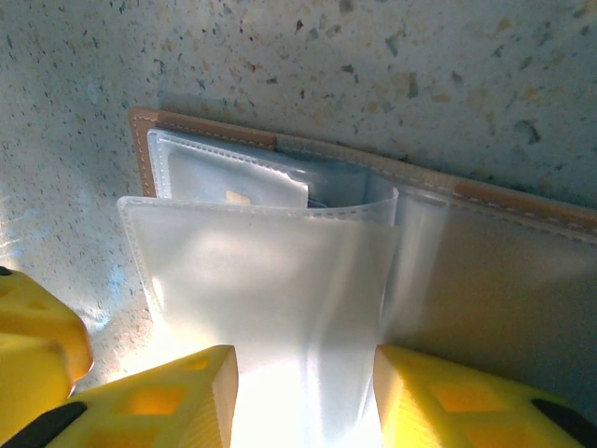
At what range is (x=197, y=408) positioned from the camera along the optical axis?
6.2cm

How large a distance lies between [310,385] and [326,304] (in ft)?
0.101

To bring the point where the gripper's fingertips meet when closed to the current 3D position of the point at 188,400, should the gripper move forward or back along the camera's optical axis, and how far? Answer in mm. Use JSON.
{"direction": "back", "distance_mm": 29}

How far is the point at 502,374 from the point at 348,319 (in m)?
0.035

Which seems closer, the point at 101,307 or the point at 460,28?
the point at 460,28

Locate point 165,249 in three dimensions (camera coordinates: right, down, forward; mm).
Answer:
(-41, 7, 111)

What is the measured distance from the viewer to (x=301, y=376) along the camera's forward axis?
0.104 metres

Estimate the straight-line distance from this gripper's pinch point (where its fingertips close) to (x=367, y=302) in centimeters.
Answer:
2.4

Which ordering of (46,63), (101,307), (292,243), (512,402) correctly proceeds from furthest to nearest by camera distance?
(101,307) > (46,63) > (292,243) > (512,402)

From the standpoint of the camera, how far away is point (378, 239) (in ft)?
0.254

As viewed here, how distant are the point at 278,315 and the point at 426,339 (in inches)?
1.49

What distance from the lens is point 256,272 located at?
95mm

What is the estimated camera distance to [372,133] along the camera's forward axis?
0.078 meters

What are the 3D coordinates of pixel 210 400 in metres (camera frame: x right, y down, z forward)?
(-0.017, 0.033, 0.069)

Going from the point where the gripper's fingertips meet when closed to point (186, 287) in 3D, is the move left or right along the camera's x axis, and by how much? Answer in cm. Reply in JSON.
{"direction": "left", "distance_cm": 3.8}

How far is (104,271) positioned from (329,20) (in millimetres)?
175

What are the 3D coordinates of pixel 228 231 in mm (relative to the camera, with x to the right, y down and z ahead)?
(-19, 1, 95)

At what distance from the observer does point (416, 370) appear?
0.074 metres

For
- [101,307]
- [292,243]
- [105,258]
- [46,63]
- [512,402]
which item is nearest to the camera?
[512,402]

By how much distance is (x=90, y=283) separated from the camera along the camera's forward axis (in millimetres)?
212

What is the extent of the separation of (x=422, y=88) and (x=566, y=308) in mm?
48

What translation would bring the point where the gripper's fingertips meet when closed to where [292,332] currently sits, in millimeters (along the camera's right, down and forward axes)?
(-3, -6, 5)

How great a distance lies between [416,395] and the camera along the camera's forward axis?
0.065m

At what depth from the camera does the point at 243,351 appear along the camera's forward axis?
113 mm

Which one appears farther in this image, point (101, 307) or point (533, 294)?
point (101, 307)

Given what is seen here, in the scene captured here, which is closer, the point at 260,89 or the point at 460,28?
the point at 460,28
